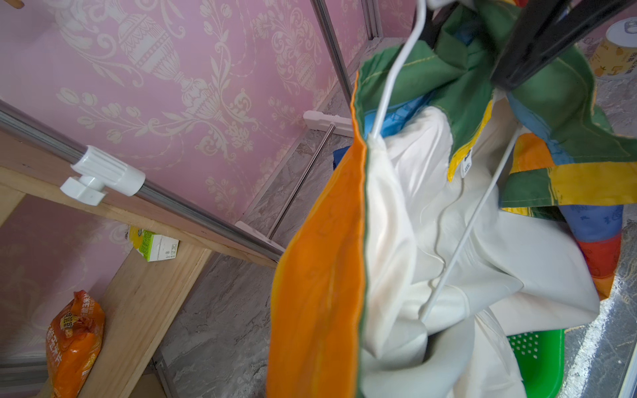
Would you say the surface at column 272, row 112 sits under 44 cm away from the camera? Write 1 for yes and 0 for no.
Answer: 0
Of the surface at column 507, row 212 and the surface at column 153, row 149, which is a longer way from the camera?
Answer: The surface at column 153, row 149
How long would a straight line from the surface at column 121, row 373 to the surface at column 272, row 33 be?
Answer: 69.4 cm
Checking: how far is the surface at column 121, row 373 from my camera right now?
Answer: 34.0 cm
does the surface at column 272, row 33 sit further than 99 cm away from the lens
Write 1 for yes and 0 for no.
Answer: 0
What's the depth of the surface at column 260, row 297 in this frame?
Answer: 52.9 cm
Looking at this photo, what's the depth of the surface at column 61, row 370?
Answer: 33.1 cm
